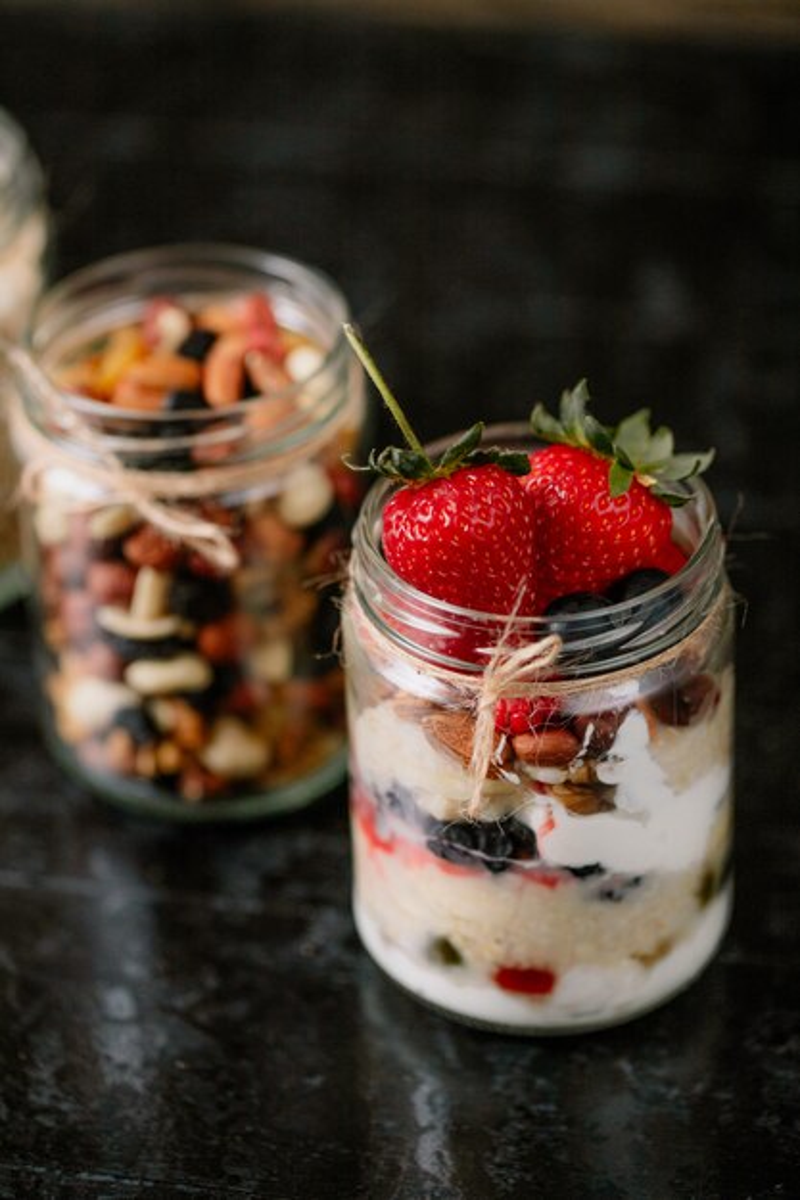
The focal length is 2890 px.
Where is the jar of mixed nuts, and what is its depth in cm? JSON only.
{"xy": [192, 528], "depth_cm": 60.4}
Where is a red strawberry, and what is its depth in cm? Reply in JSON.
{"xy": [457, 514], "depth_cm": 53.3}
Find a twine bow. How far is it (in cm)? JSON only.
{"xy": [501, 687], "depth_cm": 53.2}
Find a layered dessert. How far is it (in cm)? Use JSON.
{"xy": [559, 750], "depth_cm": 53.8}
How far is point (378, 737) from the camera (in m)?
0.562
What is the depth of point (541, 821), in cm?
54.7
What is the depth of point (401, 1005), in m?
0.601
